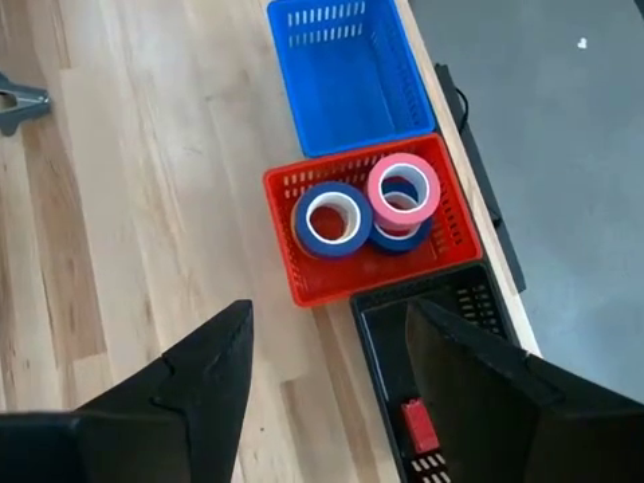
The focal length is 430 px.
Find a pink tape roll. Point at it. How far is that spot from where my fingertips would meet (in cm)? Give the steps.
Where the fingertips would meet: at (336, 314), depth ≈ 10.9 cm
Pink tape roll: at (404, 167), depth ≈ 36.1 cm
Forward = object depth - fingertip depth = 36.1 - 10.9 = 25.2 cm
Right of the fingertips ≈ 8.1 cm
Down from the fingertips ≈ -8.1 cm
Total distance = √(forward² + right² + down²) = √(25.2² + 8.1² + (-8.1)²) = 27.7 cm
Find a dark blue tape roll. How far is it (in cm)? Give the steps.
Location: (328, 248)
Edges: (294, 220), (372, 220)
Span in the image = 372 - 294 = 78 px
Real span ≈ 6.3 cm
Distance = focal length · real span / span in the image = 430 · 6.3 / 78 = 34.7 cm
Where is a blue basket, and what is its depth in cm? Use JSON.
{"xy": [360, 105], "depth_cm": 42.5}
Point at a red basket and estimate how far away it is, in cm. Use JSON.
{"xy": [328, 281], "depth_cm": 38.6}
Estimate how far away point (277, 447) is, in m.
0.36
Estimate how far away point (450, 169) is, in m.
0.35
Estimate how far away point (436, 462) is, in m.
0.34
